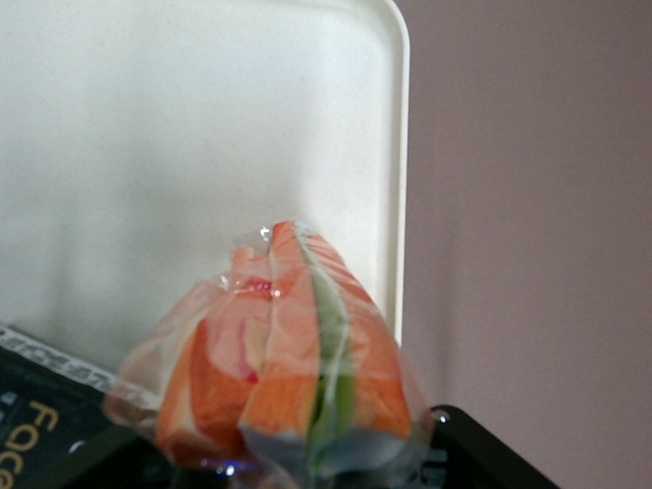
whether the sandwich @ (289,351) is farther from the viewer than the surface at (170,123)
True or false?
False.
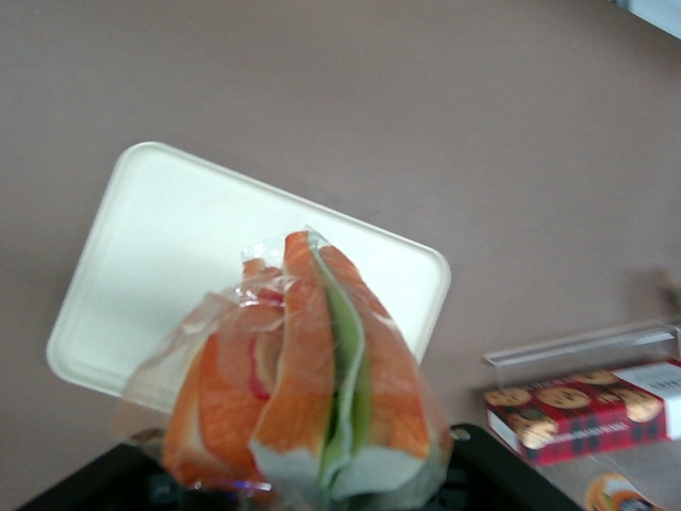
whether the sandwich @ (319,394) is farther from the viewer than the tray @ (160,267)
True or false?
False.
